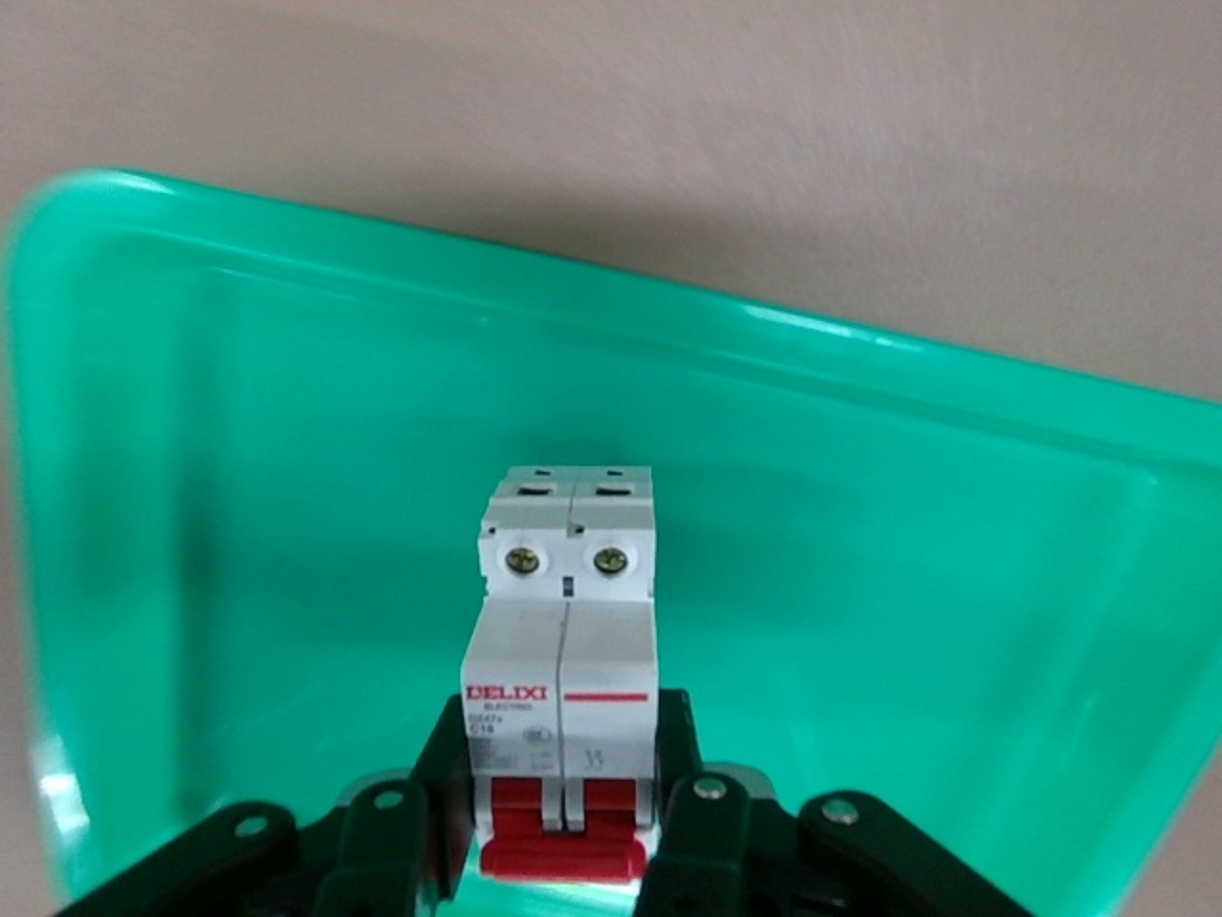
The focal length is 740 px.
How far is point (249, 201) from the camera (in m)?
0.176
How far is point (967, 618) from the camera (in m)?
0.226
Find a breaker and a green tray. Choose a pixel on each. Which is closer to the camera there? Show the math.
Breaker: at (562, 654), depth ≈ 13.9 cm
Green tray: at (940, 572), depth ≈ 22.2 cm
Comparison: 13.9 < 22.2
Closer to the camera: breaker
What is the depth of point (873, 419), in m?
0.207
